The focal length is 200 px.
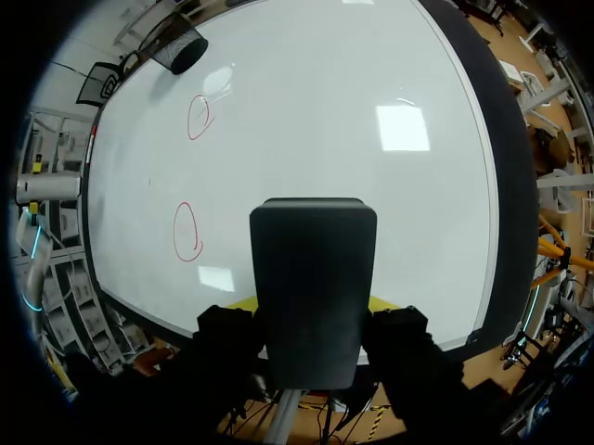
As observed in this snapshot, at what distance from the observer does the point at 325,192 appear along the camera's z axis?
0.175 m

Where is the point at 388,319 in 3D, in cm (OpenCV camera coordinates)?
(3.4, 4.1, 7.2)

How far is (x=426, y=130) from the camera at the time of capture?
0.501ft

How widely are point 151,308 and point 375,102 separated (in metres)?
0.451

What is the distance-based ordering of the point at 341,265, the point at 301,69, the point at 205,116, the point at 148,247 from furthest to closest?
the point at 148,247
the point at 205,116
the point at 301,69
the point at 341,265

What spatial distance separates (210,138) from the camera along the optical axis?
193 millimetres

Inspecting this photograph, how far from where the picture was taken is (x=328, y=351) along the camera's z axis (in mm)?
80

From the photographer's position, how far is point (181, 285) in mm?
217

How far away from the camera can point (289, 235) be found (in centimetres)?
7.1

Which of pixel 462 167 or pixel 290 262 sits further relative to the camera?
pixel 462 167

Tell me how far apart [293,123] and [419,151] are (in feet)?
0.411

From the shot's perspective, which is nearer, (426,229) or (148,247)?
(426,229)

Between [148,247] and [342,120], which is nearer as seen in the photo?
[342,120]

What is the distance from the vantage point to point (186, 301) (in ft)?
0.718

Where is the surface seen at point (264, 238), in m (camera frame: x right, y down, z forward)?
(-0.017, 0.006, 0.072)

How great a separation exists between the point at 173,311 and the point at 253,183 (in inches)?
9.48

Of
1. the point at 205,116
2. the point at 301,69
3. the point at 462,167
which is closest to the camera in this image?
the point at 462,167

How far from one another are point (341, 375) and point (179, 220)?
0.778 ft

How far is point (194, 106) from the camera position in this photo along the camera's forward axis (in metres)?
0.195

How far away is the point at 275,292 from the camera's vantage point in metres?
0.076

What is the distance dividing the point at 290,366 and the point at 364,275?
6.4cm

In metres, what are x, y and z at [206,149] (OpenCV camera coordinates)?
(-0.119, -0.085, 0.194)

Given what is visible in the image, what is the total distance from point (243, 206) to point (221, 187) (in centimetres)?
3.5
